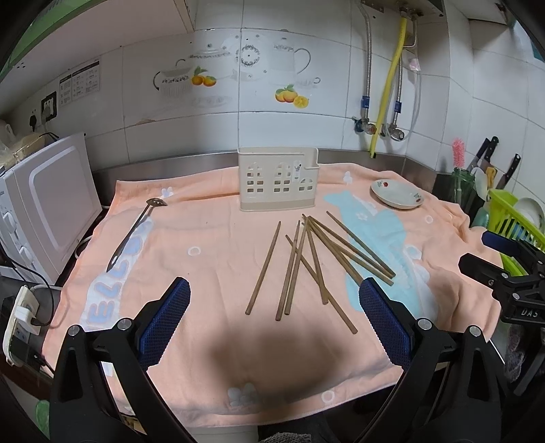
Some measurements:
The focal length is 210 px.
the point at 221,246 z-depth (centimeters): 38.7
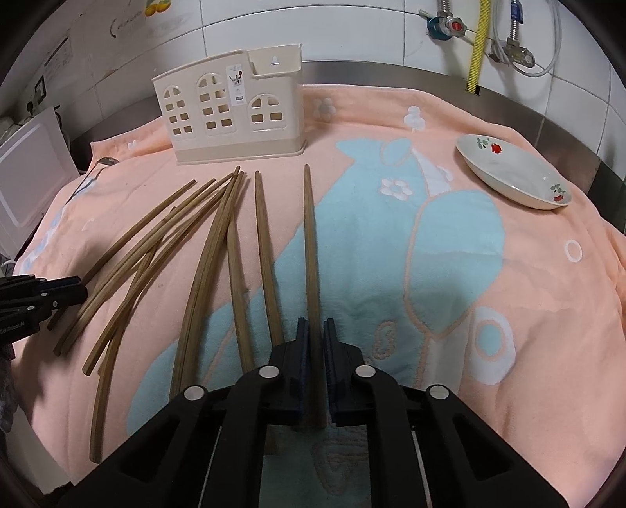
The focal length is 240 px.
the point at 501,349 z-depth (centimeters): 10.7
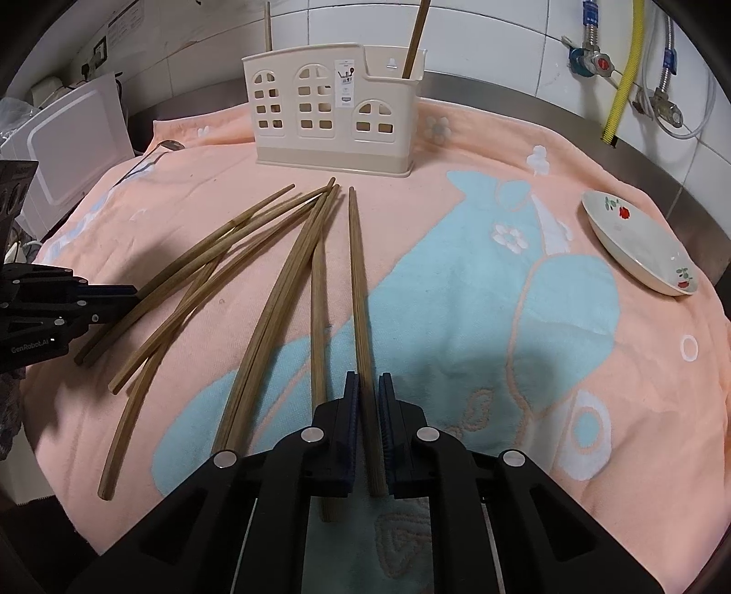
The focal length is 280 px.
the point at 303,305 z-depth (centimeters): 15.8
